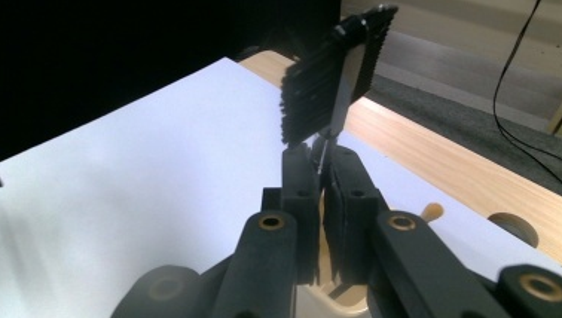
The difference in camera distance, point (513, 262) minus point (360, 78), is 0.213 metres.
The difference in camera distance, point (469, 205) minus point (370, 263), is 0.290 metres.
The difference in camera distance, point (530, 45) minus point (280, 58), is 0.462 metres.
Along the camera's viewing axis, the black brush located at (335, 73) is 0.078 metres out.
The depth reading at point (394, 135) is 0.460 metres.
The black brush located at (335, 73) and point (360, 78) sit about 0.012 metres from each other.
